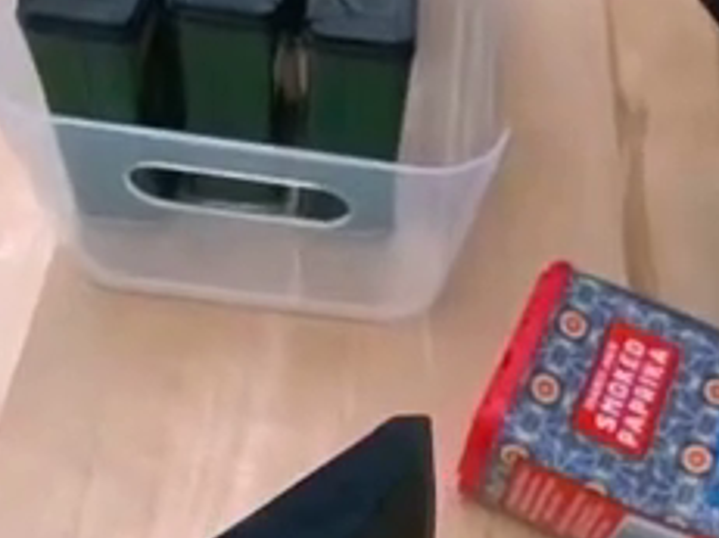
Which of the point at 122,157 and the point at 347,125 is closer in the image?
the point at 122,157

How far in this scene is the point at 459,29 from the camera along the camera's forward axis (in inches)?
16.12

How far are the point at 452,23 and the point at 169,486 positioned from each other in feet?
0.724

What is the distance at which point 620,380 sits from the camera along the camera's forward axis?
0.266 metres

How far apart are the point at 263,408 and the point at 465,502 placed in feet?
0.214

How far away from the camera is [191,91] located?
0.977 feet

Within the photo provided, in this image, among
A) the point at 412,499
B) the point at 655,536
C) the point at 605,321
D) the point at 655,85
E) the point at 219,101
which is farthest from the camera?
the point at 655,85

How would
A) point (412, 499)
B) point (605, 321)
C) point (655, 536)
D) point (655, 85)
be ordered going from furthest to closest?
point (655, 85), point (605, 321), point (655, 536), point (412, 499)

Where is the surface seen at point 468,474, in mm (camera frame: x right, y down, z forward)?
(30, 56, 275)

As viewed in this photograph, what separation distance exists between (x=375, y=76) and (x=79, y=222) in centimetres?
9.3

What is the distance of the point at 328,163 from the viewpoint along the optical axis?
26.2 cm

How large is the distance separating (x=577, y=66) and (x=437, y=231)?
15.1cm

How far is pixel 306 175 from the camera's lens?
0.874 ft

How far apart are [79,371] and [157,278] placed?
0.116 feet

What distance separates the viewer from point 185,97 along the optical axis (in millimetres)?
303

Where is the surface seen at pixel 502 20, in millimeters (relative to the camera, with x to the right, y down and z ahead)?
(60, -103, 417)

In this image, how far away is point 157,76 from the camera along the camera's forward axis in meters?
0.292

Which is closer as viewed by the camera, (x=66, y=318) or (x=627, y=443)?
(x=627, y=443)

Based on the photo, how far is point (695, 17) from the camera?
43.0 centimetres

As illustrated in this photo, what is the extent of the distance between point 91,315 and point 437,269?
0.104m

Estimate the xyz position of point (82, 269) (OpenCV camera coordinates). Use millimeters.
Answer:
(-82, 0, 326)

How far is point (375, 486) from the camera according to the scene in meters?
0.086
